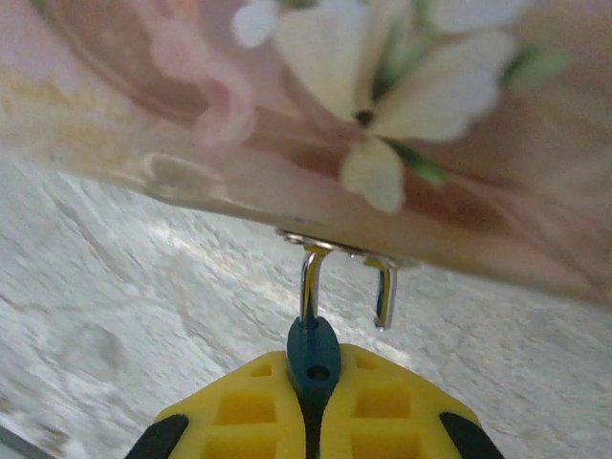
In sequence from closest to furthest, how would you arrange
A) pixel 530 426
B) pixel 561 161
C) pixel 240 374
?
1. pixel 240 374
2. pixel 561 161
3. pixel 530 426

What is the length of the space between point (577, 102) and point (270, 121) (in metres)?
0.095

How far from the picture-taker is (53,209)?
158 mm

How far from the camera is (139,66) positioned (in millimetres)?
131

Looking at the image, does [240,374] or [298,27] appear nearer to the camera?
[240,374]

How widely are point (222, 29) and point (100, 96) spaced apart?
2.01 inches

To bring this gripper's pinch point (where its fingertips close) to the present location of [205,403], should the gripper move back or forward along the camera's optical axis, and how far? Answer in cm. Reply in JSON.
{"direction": "back", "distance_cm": 2.6}

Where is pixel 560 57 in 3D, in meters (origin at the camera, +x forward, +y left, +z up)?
(0.110, -0.075, 0.051)

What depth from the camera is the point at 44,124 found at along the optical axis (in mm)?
142

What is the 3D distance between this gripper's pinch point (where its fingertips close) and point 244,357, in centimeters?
7.0

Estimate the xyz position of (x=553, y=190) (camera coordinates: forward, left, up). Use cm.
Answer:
(11.9, -7.9, 1.3)

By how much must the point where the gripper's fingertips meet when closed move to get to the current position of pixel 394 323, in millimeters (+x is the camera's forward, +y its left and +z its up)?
(46, -32, 0)

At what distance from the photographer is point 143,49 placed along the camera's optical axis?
0.426 ft

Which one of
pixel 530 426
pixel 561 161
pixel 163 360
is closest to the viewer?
pixel 561 161

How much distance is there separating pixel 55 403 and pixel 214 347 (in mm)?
97

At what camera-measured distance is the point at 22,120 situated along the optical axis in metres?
0.144

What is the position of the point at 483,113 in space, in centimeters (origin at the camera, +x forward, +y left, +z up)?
(11.6, -5.5, 3.7)

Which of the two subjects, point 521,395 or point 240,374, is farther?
point 521,395

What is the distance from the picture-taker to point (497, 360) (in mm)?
135

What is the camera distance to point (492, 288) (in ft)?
0.425

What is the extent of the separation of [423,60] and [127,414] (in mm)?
195

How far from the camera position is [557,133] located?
11.5cm

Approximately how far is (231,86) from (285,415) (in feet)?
0.342

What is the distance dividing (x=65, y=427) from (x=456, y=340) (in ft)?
0.631

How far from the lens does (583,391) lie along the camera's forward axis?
0.430 ft

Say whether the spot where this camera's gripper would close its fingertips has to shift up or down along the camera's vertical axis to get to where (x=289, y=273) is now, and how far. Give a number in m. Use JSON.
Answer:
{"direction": "up", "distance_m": 0.019}

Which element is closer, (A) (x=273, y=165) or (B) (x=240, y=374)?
(B) (x=240, y=374)
